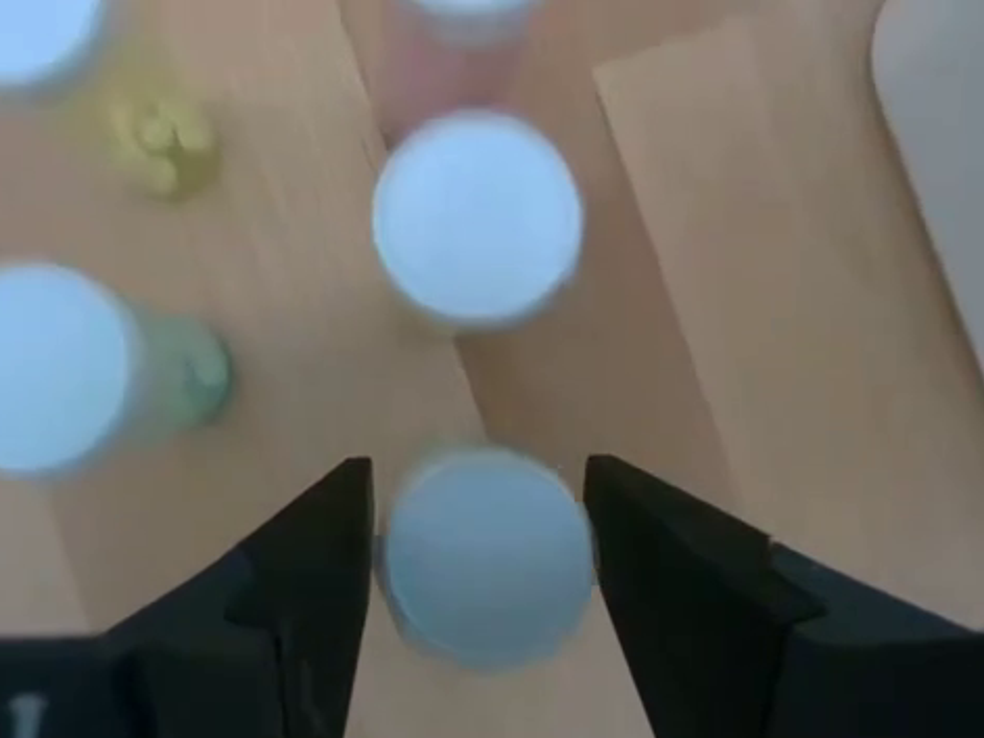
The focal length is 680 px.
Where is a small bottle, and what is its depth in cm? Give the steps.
Location: (487, 573)
Endpoints: (487, 448), (487, 670)
Apparent size = 670 - 448 = 222 px
Real size ~ 2.6 cm
Distance from the camera = focal length * real size / apparent size = 680 * 2.6 / 222 = 8.0 cm
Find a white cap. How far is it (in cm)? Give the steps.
Location: (477, 201)
Endpoints: (402, 144), (553, 295)
Apparent size = sqrt((553 - 402)**2 + (295 - 144)**2) = 214 px
Real size ~ 2.6 cm
Distance from the camera = focal length * real size / apparent size = 680 * 2.6 / 214 = 8.3 cm
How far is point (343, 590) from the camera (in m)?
0.081
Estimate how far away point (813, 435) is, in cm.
14.4
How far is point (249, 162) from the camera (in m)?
0.143
